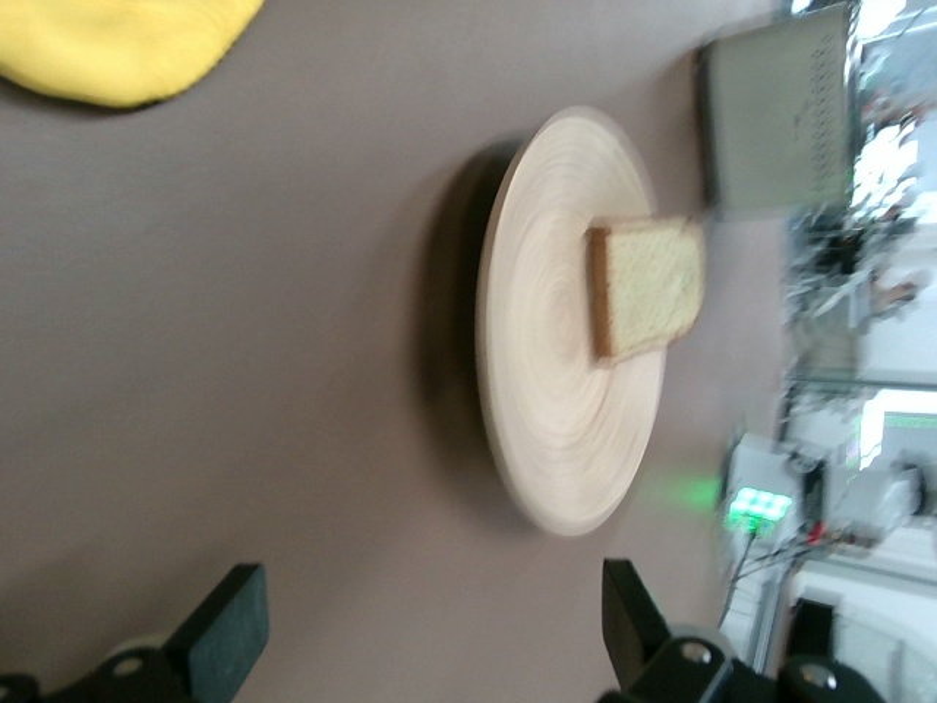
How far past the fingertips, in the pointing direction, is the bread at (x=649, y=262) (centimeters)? ~33.9 centimetres
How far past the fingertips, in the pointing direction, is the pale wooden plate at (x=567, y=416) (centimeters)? ~27.1 centimetres
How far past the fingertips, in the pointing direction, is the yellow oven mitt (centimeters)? ~2.5 centimetres
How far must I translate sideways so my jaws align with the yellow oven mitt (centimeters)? 10.5 centimetres left
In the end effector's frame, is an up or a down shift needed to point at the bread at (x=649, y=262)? up
